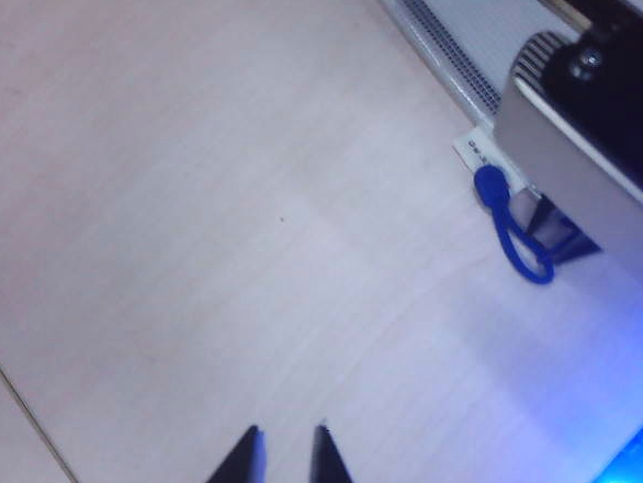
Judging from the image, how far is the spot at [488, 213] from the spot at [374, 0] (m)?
About 0.137 meters.
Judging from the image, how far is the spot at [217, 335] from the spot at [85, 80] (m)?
About 0.172 meters.
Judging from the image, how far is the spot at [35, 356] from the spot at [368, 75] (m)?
About 0.227 meters.
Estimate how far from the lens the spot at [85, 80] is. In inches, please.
11.7 inches.
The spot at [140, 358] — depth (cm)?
The depth is 25.2 centimeters.
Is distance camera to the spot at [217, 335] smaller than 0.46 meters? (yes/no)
yes
